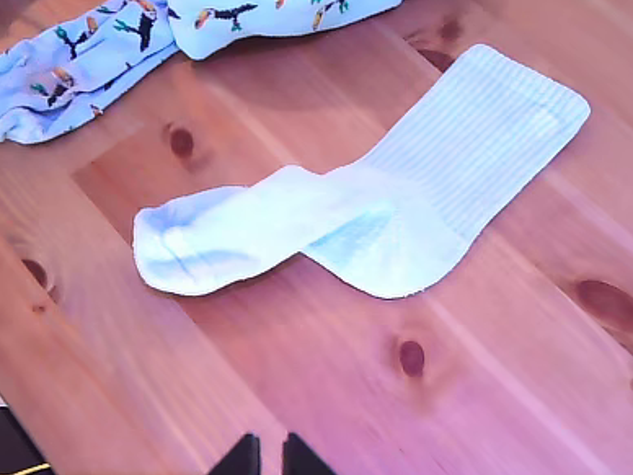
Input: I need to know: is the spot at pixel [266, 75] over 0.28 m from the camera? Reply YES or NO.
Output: YES.
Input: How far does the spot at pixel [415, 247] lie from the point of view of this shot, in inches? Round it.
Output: 13
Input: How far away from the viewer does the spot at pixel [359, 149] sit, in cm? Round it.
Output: 38
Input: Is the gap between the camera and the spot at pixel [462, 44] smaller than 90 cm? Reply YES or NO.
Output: YES.
